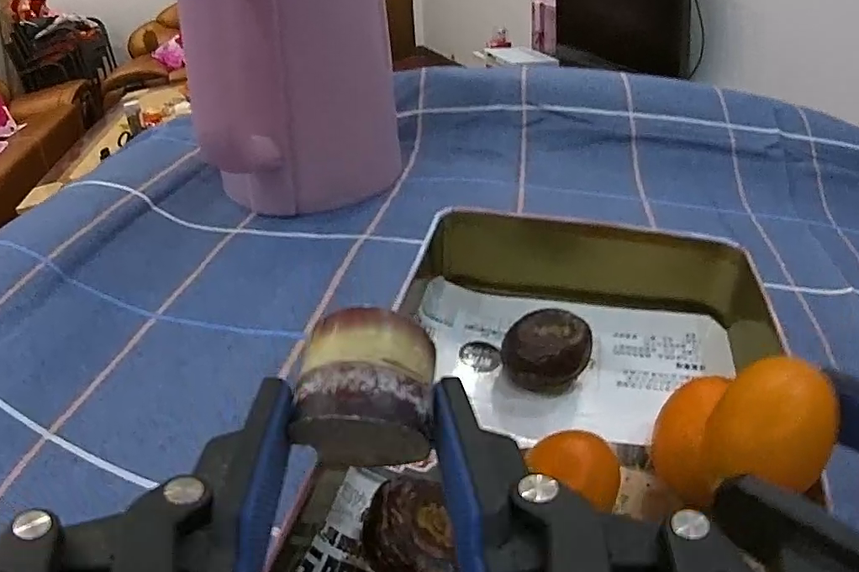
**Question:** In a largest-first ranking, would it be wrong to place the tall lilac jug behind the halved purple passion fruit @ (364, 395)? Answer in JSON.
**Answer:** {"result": "yes"}

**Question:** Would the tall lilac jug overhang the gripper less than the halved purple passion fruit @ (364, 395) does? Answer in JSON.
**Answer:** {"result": "no"}

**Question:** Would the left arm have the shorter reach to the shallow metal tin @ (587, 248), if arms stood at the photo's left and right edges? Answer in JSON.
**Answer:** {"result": "no"}

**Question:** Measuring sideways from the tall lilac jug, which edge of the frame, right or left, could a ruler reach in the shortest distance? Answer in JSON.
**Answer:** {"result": "left"}

